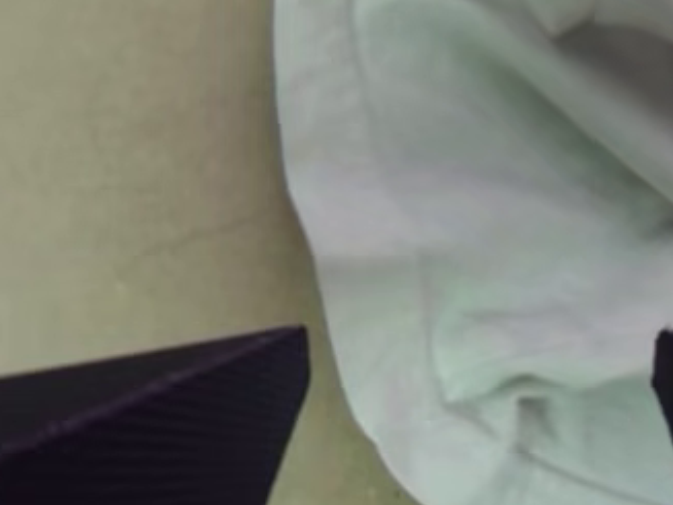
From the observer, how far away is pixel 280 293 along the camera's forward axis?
6.26 inches

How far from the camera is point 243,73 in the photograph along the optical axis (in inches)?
6.22

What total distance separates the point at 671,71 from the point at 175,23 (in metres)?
0.120

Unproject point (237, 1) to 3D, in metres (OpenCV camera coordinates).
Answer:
(-0.024, -0.057, 0.158)

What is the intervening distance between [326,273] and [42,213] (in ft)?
0.218

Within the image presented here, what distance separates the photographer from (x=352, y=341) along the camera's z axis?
159 millimetres

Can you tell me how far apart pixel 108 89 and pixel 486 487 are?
0.419 ft

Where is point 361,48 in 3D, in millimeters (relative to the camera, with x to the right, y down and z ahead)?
(5, -46, 157)

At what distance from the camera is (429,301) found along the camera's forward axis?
16.1 centimetres

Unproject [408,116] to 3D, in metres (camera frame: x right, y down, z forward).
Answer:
(0.016, -0.030, 0.157)

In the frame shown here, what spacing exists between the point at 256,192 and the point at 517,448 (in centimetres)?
8.6

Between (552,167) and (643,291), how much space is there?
1.54 inches

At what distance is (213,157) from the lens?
0.516 ft

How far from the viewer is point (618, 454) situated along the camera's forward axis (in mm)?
167

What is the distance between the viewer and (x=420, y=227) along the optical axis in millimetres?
160

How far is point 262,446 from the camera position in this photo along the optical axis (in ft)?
0.326

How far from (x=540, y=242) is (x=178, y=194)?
8.4cm

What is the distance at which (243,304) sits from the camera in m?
0.158
